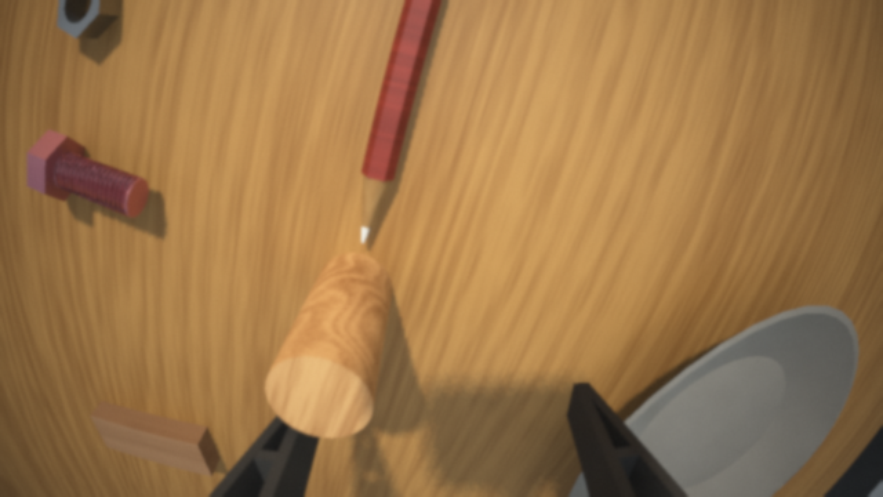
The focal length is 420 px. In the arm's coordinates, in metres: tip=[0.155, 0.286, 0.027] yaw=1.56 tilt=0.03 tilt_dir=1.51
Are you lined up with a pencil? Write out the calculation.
Pencil: at (395, 104)
Spot straight below the gripper: (442, 337)
Error right in the image ≈ -0.011 m
Error up in the image ≈ 0.068 m
Image right, in the arm's axes = (cos(yaw), sin(yaw)) = (cos(1.56), sin(1.56)) = (0.011, 1.000)
Image up, in the arm's axes = (-sin(yaw), cos(yaw)) = (-1.000, 0.011)
Move = error right × image right + error up × image up = -0.011 × (0.011, 1.000) + 0.068 × (-1.000, 0.011) = (-0.068, -0.010) m
Target = tip + move = (0.155, 0.286) + (-0.068, -0.010) = (0.087, 0.276) m
Length of the move = √((-0.068)² + (-0.010)²) = 0.069 m
Lined up (within 0.02 m)? 0.069 ≥ 0.02, so no
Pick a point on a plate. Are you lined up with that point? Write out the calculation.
Plate: at (751, 406)
Spot straight below the gripper: (442, 337)
Error right in the image ≈ 0.136 m
Error up in the image ≈ -0.049 m
Image right, in the arm's axes = (cos(yaw), sin(yaw)) = (cos(1.56), sin(1.56)) = (0.011, 1.000)
Image up, in the arm's axes = (-sin(yaw), cos(yaw)) = (-1.000, 0.011)
Move = error right × image right + error up × image up = 0.136 × (0.011, 1.000) + (-0.049) × (-1.000, 0.011) = (0.050, 0.135) m
Target = tip + move = (0.155, 0.286) + (0.050, 0.135) = (0.205, 0.421) m
Length of the move = √(0.050² + 0.135²) = 0.144 m
Lined up (within 0.02 m)? 0.144 ≥ 0.02, so no
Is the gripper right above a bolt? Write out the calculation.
Bolt: at (82, 176)
Spot straight below the gripper: (442, 337)
Error right in the image ≈ -0.103 m
Error up in the image ≈ 0.059 m
Image right, in the arm's axes = (cos(yaw), sin(yaw)) = (cos(1.56), sin(1.56)) = (0.011, 1.000)
Image up, in the arm's axes = (-sin(yaw), cos(yaw)) = (-1.000, 0.011)
Move = error right × image right + error up × image up = -0.103 × (0.011, 1.000) + 0.059 × (-1.000, 0.011) = (-0.060, -0.102) m
Target = tip + move = (0.155, 0.286) + (-0.060, -0.102) = (0.095, 0.184) m
Length of the move = √((-0.060)² + (-0.102)²) = 0.118 m
Lined up (within 0.02 m)? 0.118 ≥ 0.02, so no
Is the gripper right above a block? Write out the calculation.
Block: at (156, 438)
Spot straight below the gripper: (442, 337)
Error right in the image ≈ -0.117 m
Error up in the image ≈ -0.047 m
Image right, in the arm's axes = (cos(yaw), sin(yaw)) = (cos(1.56), sin(1.56)) = (0.011, 1.000)
Image up, in the arm's axes = (-sin(yaw), cos(yaw)) = (-1.000, 0.011)
Move = error right × image right + error up × image up = -0.117 × (0.011, 1.000) + (-0.047) × (-1.000, 0.011) = (0.046, -0.118) m
Target = tip + move = (0.155, 0.286) + (0.046, -0.118) = (0.201, 0.168) m
Length of the move = √(0.046² + (-0.118)²) = 0.127 m
Lined up (within 0.02 m)? 0.127 ≥ 0.02, so no
